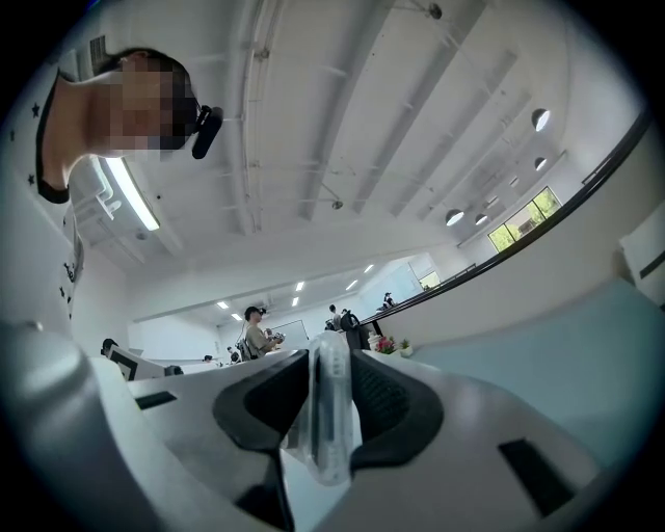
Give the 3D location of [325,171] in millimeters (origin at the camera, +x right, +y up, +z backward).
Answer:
(-112, 1711, -2428)

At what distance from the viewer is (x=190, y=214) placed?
1989 millimetres

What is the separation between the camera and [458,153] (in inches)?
107.38

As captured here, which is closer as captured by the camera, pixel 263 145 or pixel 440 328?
pixel 440 328

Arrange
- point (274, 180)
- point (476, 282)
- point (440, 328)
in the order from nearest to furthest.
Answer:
point (476, 282) < point (440, 328) < point (274, 180)

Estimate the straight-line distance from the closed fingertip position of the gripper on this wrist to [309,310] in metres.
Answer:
5.87

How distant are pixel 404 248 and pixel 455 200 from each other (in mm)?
2944

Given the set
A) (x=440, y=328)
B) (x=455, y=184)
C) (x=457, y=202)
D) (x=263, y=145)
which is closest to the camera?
(x=440, y=328)

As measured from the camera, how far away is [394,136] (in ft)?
7.92

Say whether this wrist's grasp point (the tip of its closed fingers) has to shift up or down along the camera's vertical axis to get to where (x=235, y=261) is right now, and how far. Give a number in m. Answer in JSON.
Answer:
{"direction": "up", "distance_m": 0.232}

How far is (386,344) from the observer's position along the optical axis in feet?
2.31

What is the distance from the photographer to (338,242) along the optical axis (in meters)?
3.47

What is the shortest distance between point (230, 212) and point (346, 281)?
4.42m

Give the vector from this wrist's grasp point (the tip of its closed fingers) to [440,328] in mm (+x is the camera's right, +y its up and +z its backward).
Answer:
(549, -238, -563)

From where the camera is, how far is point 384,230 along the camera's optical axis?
13.644 ft

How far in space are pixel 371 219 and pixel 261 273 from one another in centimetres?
317.5

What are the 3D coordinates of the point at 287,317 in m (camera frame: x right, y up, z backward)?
(-1.676, -1.729, -5.579)

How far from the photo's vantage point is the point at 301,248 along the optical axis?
3115 mm

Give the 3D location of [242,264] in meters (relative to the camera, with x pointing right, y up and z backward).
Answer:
(-1.625, 0.121, -2.607)

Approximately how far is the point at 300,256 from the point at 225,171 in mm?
1928

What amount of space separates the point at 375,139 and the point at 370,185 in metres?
1.07

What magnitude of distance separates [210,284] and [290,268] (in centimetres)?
145.6

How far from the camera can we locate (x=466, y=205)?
4.64 meters

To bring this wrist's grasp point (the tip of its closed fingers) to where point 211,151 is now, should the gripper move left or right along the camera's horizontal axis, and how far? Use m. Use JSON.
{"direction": "left", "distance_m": 1.589}

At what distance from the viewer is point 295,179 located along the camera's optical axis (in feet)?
8.29

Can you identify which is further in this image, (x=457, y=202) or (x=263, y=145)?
(x=457, y=202)

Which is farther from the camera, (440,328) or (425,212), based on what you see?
(425,212)
